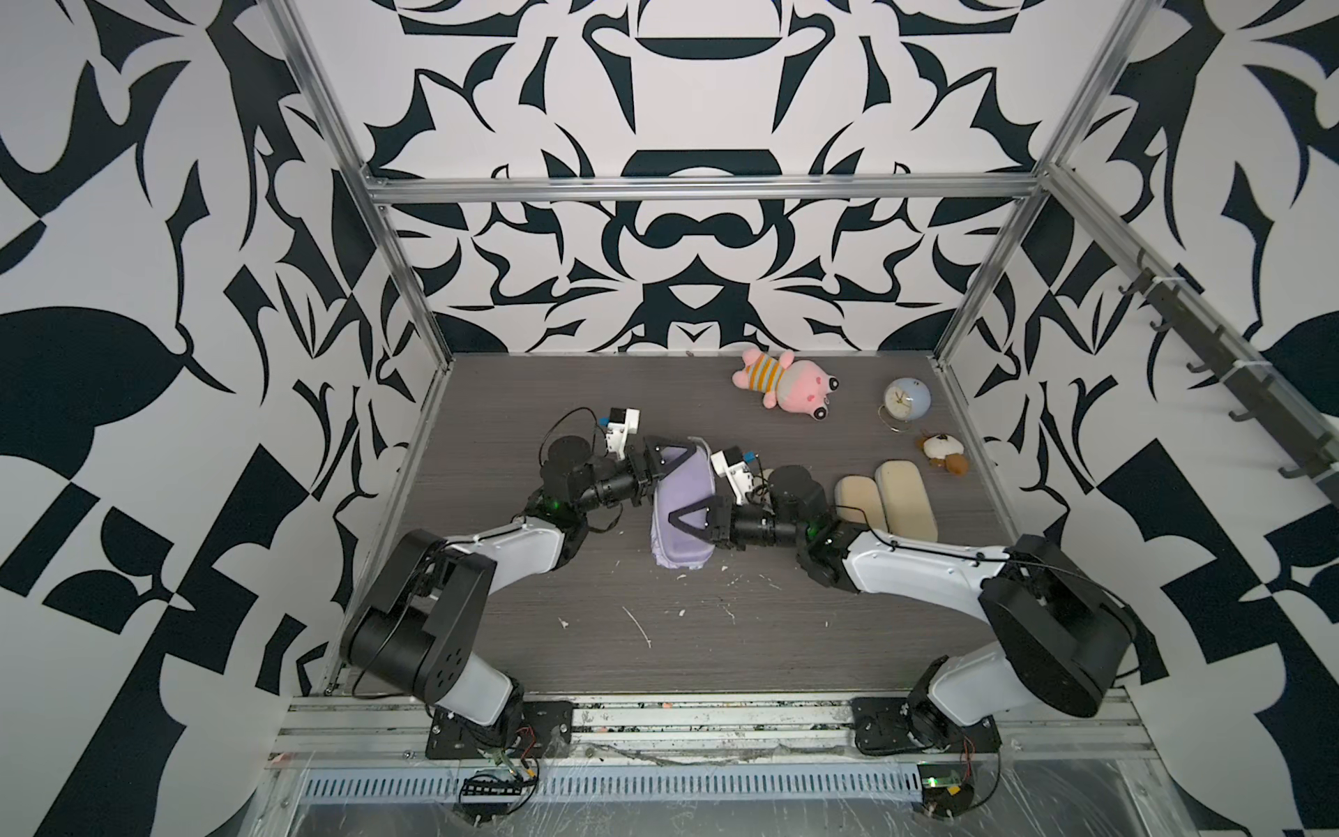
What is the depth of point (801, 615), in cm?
86.0
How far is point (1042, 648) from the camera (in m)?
0.437
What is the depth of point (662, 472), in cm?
73.4
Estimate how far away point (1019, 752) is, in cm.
73.2
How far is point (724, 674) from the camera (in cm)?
80.8
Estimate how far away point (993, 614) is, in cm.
45.9
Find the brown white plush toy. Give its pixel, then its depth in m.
(944, 450), 1.029 m
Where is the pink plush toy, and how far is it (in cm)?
(793, 385), 109.4 cm
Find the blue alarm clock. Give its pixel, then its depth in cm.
(907, 400), 105.1 cm
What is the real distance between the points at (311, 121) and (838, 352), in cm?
110.1
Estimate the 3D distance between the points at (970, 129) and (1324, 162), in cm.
44.0
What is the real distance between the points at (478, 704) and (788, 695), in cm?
44.3
